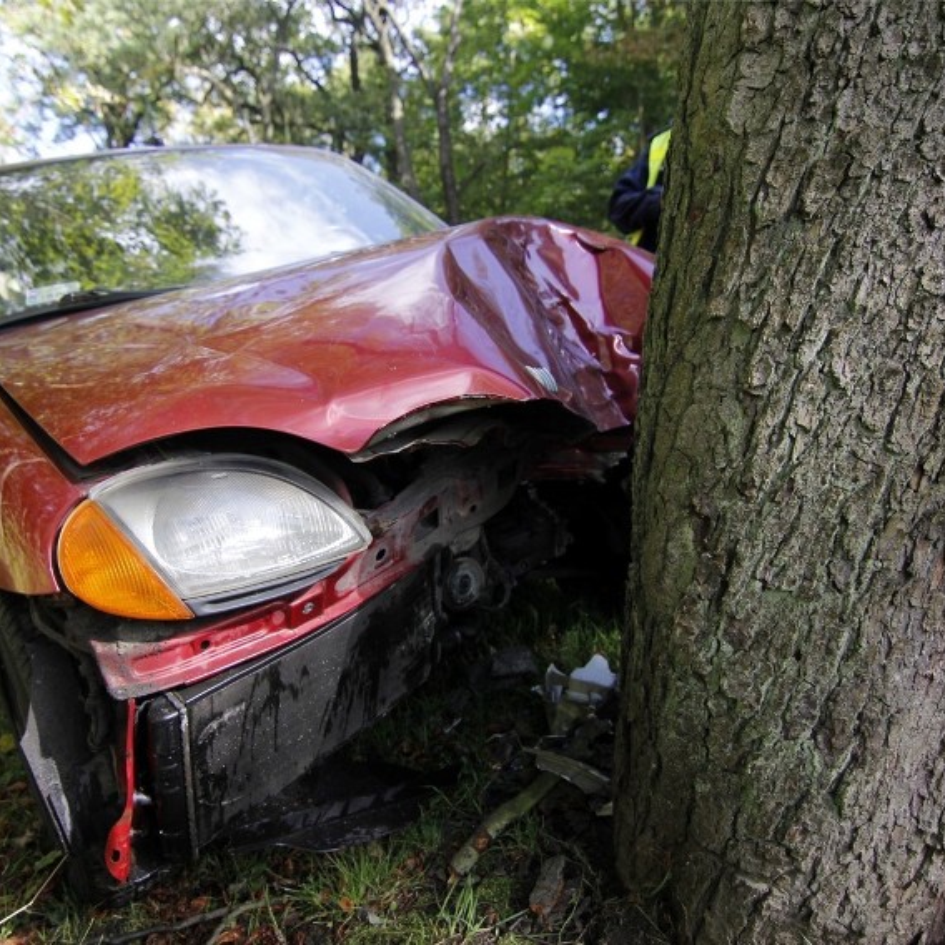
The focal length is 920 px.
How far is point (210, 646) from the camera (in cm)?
124.3
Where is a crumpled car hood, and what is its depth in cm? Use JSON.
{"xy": [345, 343], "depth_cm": 145.0}
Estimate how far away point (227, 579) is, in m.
1.219
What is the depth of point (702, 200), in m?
1.197
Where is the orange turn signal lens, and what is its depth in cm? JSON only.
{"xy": [112, 569], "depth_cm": 119.5}
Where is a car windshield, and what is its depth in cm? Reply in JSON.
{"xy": [157, 227], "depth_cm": 231.7}
